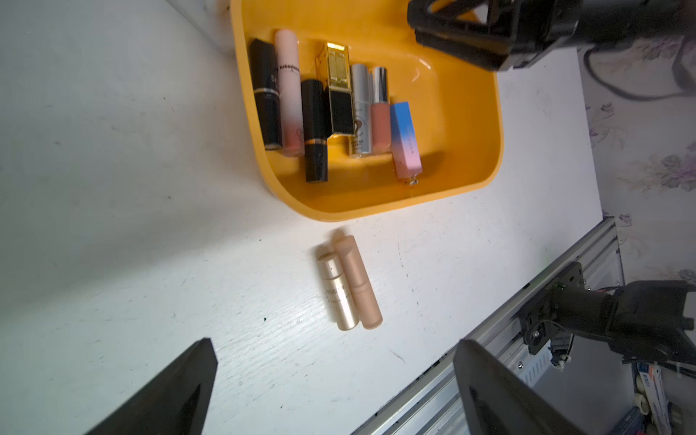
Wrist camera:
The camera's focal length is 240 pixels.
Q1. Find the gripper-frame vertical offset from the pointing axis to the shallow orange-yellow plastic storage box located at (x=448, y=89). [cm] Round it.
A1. up 8 centimeters

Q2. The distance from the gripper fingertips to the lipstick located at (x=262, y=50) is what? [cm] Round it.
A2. 20 centimeters

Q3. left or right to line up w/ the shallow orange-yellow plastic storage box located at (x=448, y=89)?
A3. right

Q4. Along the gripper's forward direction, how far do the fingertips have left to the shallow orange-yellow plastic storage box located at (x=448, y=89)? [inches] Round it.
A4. 10 inches

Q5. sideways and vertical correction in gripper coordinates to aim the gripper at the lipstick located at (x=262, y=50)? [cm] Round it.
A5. left 6 centimeters / up 11 centimeters

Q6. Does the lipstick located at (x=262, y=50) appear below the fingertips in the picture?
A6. no

